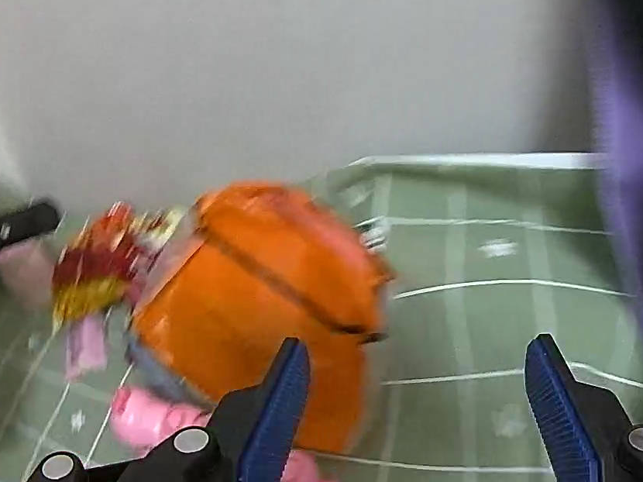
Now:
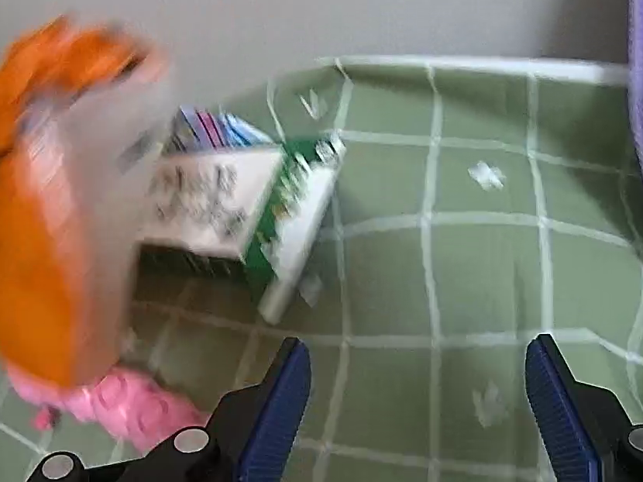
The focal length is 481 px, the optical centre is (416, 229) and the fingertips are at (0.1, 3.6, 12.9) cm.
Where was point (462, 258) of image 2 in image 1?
[479, 311]
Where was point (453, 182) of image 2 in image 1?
[471, 253]
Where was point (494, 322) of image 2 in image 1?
[508, 360]
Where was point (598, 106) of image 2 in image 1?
[587, 189]
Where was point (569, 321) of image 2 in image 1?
[567, 355]
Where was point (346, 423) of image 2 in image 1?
[397, 445]
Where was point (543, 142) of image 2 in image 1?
[545, 218]
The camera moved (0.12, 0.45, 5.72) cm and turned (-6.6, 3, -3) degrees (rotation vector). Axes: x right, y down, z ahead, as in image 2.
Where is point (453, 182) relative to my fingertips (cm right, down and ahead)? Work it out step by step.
Match in image 1: (471, 253)
Lens distortion: small
Without the rotation = (471, 253) rotated by (6.6, -3, 3) degrees = (446, 200)
Parallax in y = 200 - 182 = 18 px
Pixels from centre = 200 - 229 = -29 px
Depth = (focal length × move down - pixels from centre × move ahead) / parallax = (481 × 0.45 - (-29) × 5.72) / 18 = (216.45 - (-165.88)) / 18 = 382.33 / 18 = 21.2 cm
Right of the camera = (x - centre x) × depth / focal length = (453 - 416) × 21.2 / 481 = 1.6 cm
Down from the camera = (y - centre y) × depth / focal length = (182 - 229) × 21.2 / 481 = -2.1 cm
From the fingertips = (right, down, depth) - fingertips = (1.6, -2.1, 21.2) - (0.1, 3.6, 12.9) = (1.5, -5.7, 8.3) cm
If I closed now, would that point be between the fingertips? no
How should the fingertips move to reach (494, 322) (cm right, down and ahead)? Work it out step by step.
Match in image 1: (508, 360)
Lens distortion: too large to triangulate
Depth ≈ 17.8 cm
Right of the camera = (x - centre x) × depth / focal length = (494 - 416) × 17.8 / 481 = 2.9 cm
Down from the camera = (y - centre y) × depth / focal length = (322 - 229) × 17.8 / 481 = 3.4 cm
From the fingertips = (right, down, depth) - fingertips = (2.9, 3.4, 17.8) - (0.1, 3.6, 12.9) = (2.8, -0.2, 4.9) cm
If I closed now, would that point be between the fingertips? no
